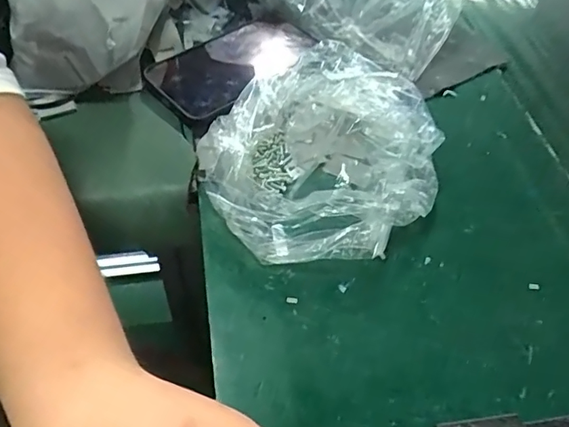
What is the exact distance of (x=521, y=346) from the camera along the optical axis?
30.2 cm

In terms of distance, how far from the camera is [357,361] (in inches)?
11.32

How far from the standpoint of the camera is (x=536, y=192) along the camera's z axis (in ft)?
1.279

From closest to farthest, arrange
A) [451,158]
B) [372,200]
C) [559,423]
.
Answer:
[559,423]
[372,200]
[451,158]

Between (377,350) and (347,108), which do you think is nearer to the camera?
(377,350)

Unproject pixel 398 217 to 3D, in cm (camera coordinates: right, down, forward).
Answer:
(7.6, 0.2, 33.1)

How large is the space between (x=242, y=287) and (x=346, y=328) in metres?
0.069

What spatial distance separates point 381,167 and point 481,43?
0.218 m

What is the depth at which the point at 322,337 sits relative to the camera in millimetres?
296

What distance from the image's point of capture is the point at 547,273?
0.331 meters

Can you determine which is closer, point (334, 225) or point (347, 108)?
point (334, 225)

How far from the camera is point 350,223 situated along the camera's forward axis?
31.7 cm

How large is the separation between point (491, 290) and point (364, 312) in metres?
0.087

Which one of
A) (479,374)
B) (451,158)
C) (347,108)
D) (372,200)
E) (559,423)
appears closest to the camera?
(559,423)

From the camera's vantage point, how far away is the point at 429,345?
0.300 metres

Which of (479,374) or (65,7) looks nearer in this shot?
(479,374)

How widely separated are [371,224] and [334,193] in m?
0.031

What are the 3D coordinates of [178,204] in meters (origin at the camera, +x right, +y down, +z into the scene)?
(-0.073, -0.006, 0.342)

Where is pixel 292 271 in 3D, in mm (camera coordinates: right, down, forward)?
(5, 37, 319)

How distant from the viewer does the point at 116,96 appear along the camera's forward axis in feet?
1.277

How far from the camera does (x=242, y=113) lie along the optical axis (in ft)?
1.195

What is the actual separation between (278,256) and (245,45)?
273mm

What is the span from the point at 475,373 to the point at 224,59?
406 mm
